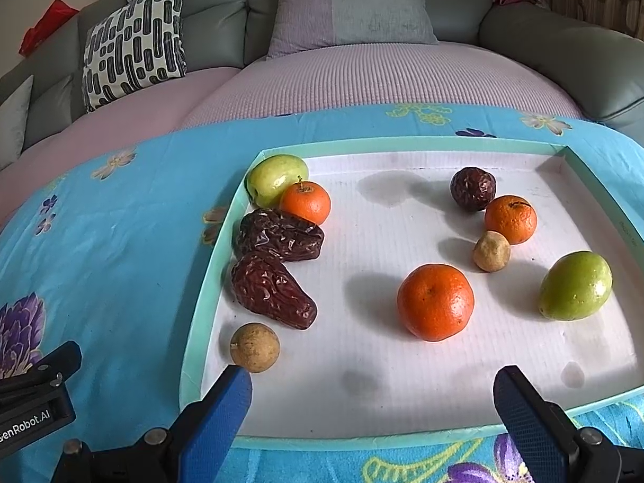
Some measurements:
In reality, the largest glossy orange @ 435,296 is 3.8 cm wide.
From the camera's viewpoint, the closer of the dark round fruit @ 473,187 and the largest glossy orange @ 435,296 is the largest glossy orange.
